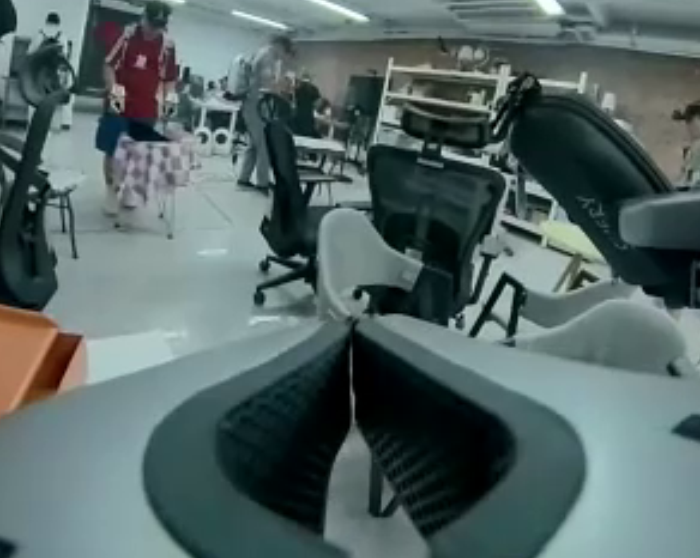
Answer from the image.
Q1. I need to know which is nearer the camera, pixel column 178, row 20 or pixel column 284, row 312.
A) pixel column 178, row 20
B) pixel column 284, row 312
A1. B) pixel column 284, row 312

Q2. Depth reading at pixel column 305, row 293?
A) 89 cm
B) 222 cm
C) 141 cm
D) 57 cm
A2. B) 222 cm

Q3. Where along the depth axis is pixel column 451, row 195, counting from the camera?
A) 252 cm
B) 62 cm
C) 125 cm
A3. C) 125 cm

Q4. How far off is pixel column 406, row 82 from whoever took this picture?
A) 669 cm
B) 438 cm
C) 187 cm
D) 286 cm
A4. B) 438 cm

Q5. Measure how far pixel column 305, row 293 and pixel column 178, row 20 are from each other.
A) 391 cm
B) 207 cm
A5. A) 391 cm

Q6. Report the depth value at pixel column 207, row 53.
A) 385 cm
B) 166 cm
C) 587 cm
D) 252 cm
A6. A) 385 cm

Q7. Say the depth of pixel column 624, row 209.
A) 9 cm
B) 2 cm
C) 18 cm
D) 4 cm
A7. C) 18 cm

